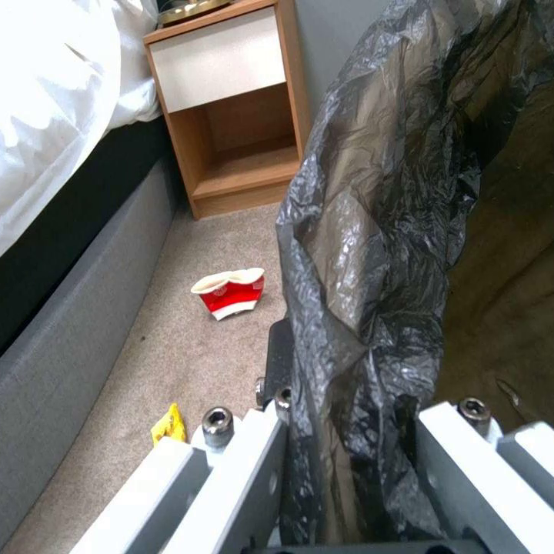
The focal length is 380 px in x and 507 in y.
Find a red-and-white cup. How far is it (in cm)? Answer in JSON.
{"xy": [229, 293], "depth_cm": 84.0}
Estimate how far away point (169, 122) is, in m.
1.042
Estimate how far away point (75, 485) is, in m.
0.612
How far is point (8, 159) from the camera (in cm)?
58.7
